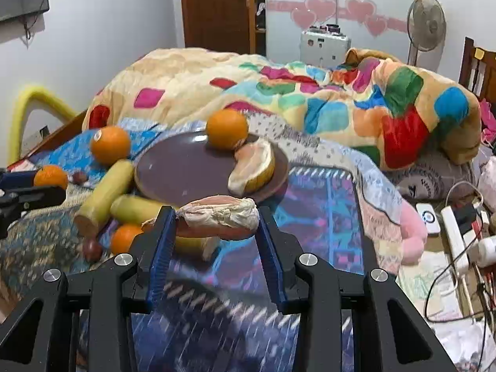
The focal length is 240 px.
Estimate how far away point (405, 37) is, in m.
1.417
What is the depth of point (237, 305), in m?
0.166
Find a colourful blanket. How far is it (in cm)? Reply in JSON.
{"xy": [380, 107], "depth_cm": 53.0}
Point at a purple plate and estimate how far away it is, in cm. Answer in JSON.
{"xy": [177, 172], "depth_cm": 32.0}
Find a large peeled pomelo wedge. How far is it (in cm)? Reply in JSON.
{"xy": [253, 170], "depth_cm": 27.4}
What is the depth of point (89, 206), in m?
0.231
